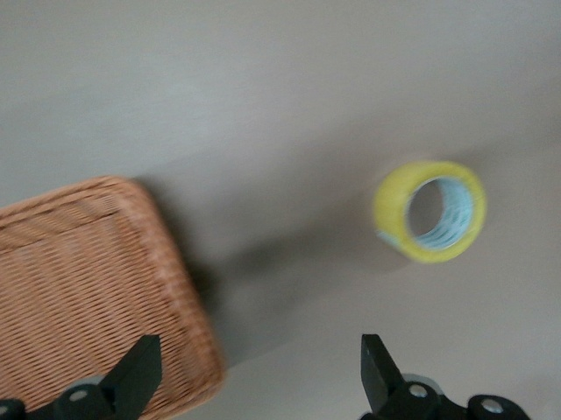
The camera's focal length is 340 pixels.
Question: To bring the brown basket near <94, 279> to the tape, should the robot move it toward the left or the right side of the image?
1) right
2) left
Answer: 1)

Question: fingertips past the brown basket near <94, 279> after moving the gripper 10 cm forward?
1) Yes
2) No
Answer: 2)

